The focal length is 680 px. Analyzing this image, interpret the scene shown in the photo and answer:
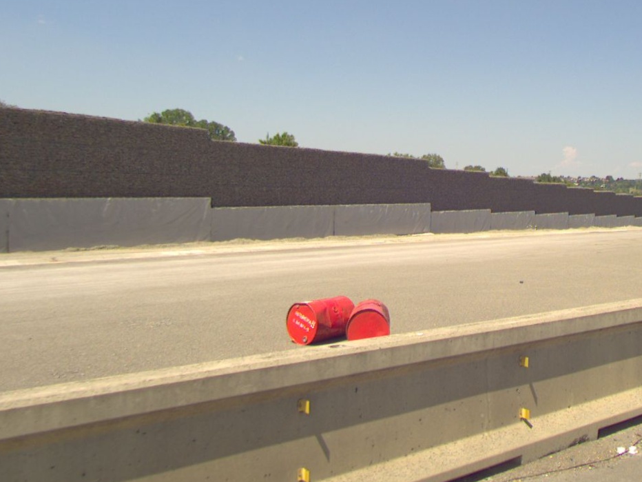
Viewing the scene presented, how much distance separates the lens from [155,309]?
12.6 metres

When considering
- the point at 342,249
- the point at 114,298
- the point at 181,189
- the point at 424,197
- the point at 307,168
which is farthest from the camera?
the point at 424,197

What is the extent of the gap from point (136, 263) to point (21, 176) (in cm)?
760

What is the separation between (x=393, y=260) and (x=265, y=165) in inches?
548

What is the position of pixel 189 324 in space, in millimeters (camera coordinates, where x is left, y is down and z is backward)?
(1979, 1230, -11143)

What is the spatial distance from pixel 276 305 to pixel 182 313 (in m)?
1.73

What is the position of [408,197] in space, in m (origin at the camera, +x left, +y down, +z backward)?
(-5.97, -2.82, -45.85)

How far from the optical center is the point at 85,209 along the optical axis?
2769 centimetres

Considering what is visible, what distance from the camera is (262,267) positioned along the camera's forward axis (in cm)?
2049

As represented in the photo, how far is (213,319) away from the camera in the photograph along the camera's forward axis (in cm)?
1151

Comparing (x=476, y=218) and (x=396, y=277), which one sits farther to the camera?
(x=476, y=218)

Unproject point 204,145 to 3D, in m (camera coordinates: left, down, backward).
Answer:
(5.13, -4.21, -32.07)

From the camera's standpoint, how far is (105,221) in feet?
93.0

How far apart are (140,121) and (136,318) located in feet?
63.5

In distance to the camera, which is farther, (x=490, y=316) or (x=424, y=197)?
(x=424, y=197)

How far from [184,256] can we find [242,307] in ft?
37.7

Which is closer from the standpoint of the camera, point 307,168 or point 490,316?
point 490,316

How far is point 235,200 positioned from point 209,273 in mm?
15508

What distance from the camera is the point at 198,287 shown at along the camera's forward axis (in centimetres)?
1570

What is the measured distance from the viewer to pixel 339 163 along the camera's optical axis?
131 ft

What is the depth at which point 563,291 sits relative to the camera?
50.6 feet

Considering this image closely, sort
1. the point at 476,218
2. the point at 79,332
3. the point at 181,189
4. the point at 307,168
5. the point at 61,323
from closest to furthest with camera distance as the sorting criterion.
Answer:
1. the point at 79,332
2. the point at 61,323
3. the point at 181,189
4. the point at 307,168
5. the point at 476,218

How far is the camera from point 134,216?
29.4 metres
